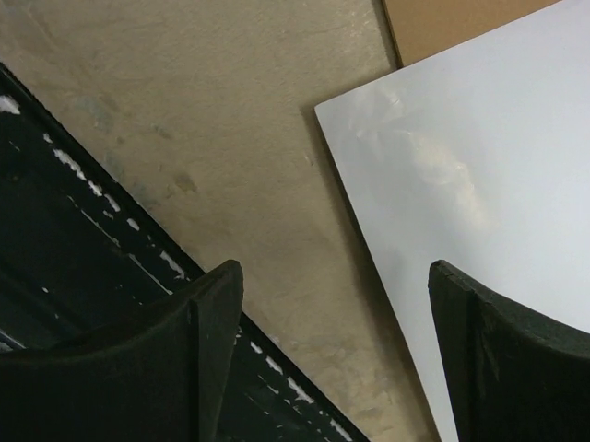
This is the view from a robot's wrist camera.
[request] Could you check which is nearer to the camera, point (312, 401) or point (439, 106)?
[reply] point (439, 106)
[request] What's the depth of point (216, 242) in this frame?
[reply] approximately 17.1 cm
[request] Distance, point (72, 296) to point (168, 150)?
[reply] approximately 6.5 cm
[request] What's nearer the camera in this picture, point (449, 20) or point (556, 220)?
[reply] point (449, 20)
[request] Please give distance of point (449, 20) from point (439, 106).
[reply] approximately 3.5 cm
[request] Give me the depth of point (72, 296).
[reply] approximately 15.8 cm
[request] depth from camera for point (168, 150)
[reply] approximately 15.4 cm
